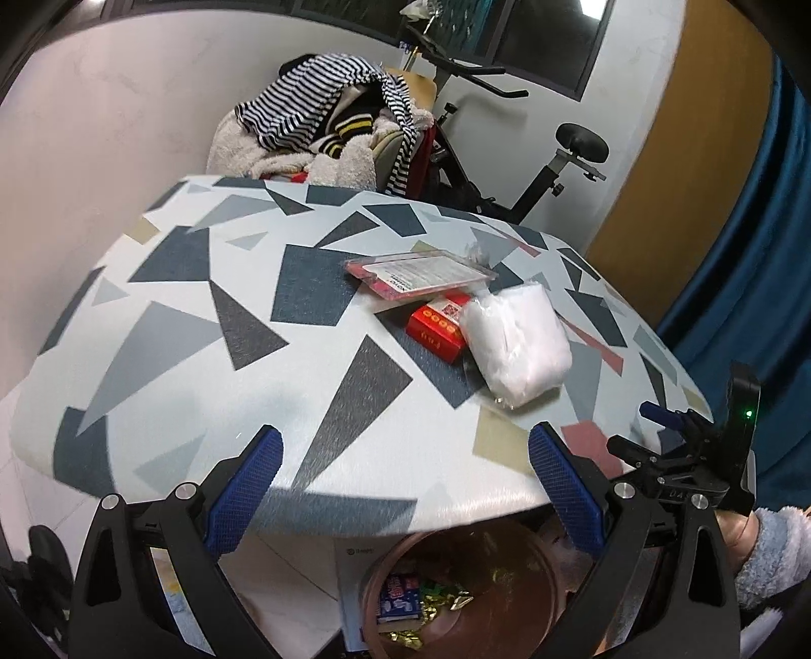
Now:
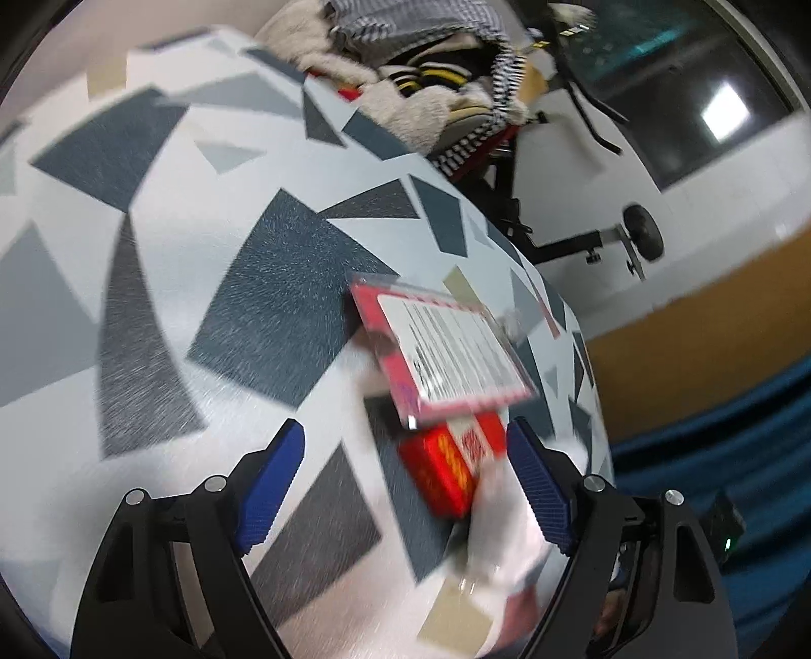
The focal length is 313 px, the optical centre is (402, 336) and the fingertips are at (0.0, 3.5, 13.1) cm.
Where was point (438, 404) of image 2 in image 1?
[410, 291]
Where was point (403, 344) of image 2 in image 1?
[380, 276]
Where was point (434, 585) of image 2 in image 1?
[471, 409]
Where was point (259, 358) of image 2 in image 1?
[307, 312]
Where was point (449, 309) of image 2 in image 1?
[416, 259]
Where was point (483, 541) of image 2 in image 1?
[483, 359]
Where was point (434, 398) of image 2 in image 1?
[406, 290]
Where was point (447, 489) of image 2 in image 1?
[442, 336]
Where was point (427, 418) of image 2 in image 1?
[407, 300]
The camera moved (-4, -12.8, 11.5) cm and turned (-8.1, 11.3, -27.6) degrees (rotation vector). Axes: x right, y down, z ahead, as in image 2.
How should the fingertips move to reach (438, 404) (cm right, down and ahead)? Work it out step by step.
Same point in image 1: (410, 291)
Lens distortion: small
With the camera's turn undone = (410, 291) rotated by (8.1, -11.3, 27.6) degrees = (381, 240)
Shift in y = 240 - 404 = -164 px
Pixels from centre = 240 - 336 = -96 px
Depth = (focal length * move down - pixels from centre * move ahead) / shift = (313 * (-12.8) - (-96) * 11.5) / (-164) = (-4006.4 - (-1104)) / (-164) = -2902.4 / (-164) = 17.7 cm
Right of the camera = (x - centre x) * depth / focal length = (438 - 402) * 17.7 / 313 = 2.0 cm
Down from the camera = (y - centre y) * depth / focal length = (404 - 336) * 17.7 / 313 = 3.8 cm
From the fingertips = (right, down, depth) - fingertips = (2.0, 3.8, 17.7) - (0.0, 3.5, 13.1) = (2.0, 0.3, 4.6) cm
Between the fingers? no
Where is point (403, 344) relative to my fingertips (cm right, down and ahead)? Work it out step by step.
Same point in image 1: (380, 276)
Lens distortion: small
With the camera's turn undone = (380, 276) rotated by (8.1, -11.3, 27.6) degrees = (360, 209)
Shift in y = 209 - 344 = -135 px
Pixels from centre = 209 - 336 = -127 px
Depth = (focal length * move down - pixels from centre * move ahead) / shift = (313 * (-12.8) - (-127) * 11.5) / (-135) = (-4006.4 - (-1460.5)) / (-135) = -2545.9 / (-135) = 18.9 cm
Right of the camera = (x - centre x) * depth / focal length = (403 - 402) * 18.9 / 313 = 0.1 cm
Down from the camera = (y - centre y) * depth / focal length = (344 - 336) * 18.9 / 313 = 0.5 cm
From the fingertips = (right, down, depth) - fingertips = (0.1, 0.5, 18.9) - (0.0, 3.5, 13.1) = (0.1, -3.0, 5.8) cm
Between the fingers? no
